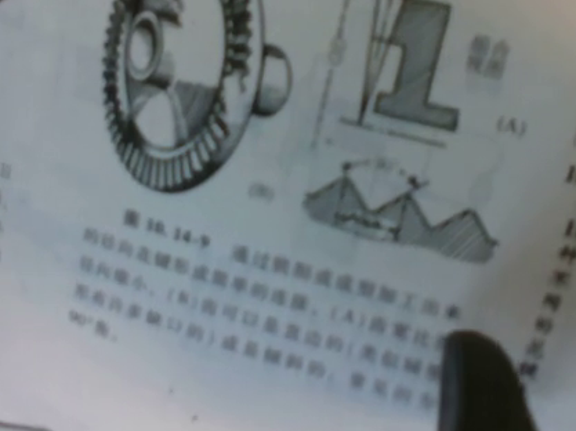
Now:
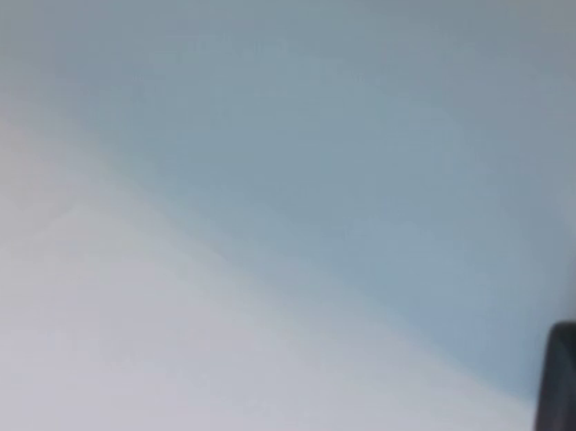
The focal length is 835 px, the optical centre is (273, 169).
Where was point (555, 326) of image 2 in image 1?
moved
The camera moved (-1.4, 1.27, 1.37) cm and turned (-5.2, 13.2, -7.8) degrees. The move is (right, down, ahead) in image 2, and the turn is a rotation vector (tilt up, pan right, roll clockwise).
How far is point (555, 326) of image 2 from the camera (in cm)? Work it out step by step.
Same point in image 1: it moved, so can't triangulate
Estimated depth ≈ 11.4 cm
